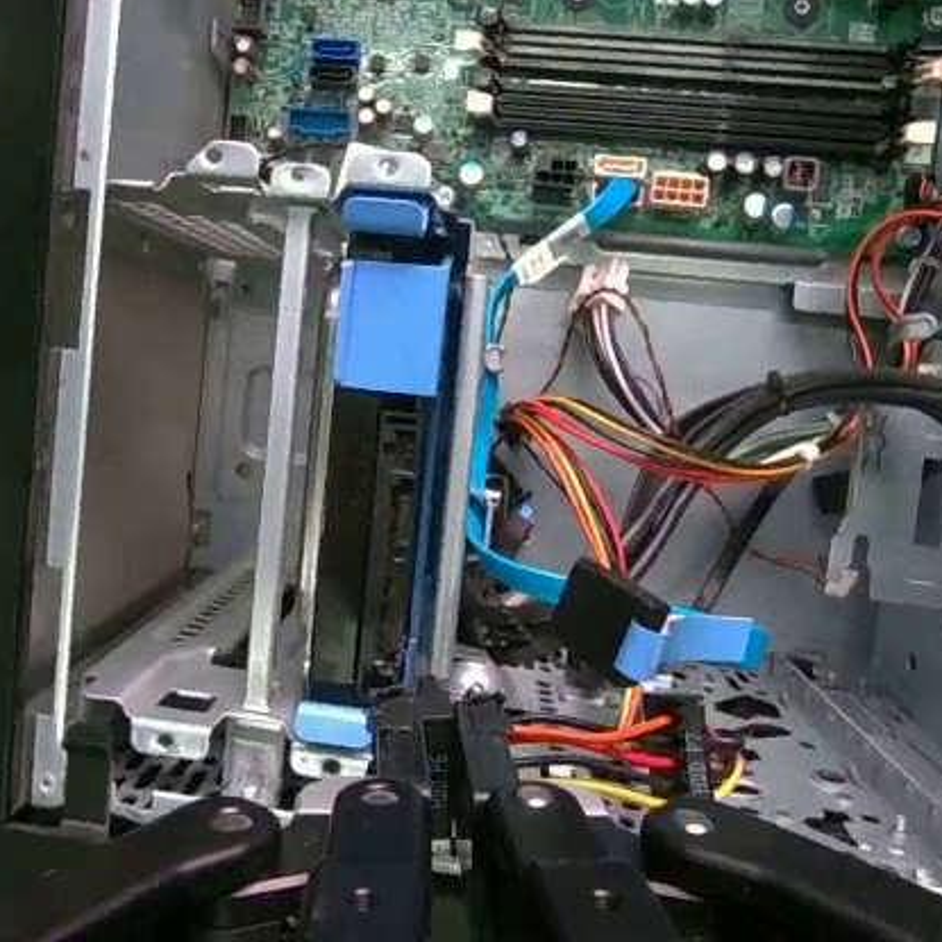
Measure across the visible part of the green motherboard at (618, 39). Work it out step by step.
Physical size ~ 22.9 cm
Opposite edges: (240, 18), (915, 57)
Size in pixels = sqrt((915 - 240)**2 + (57 - 18)**2) = 676 px
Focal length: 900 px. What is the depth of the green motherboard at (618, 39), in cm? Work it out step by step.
Depth = focal length * physical size / size in pixels = 900 * 22.9 / 676 = 30.5 cm
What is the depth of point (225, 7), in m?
0.32
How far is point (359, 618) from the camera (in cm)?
19.3
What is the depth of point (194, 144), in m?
0.31
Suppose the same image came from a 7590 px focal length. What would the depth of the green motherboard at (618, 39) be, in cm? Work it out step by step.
Depth = focal length * physical size / size in pixels = 7590 * 22.9 / 676 = 257.1 cm
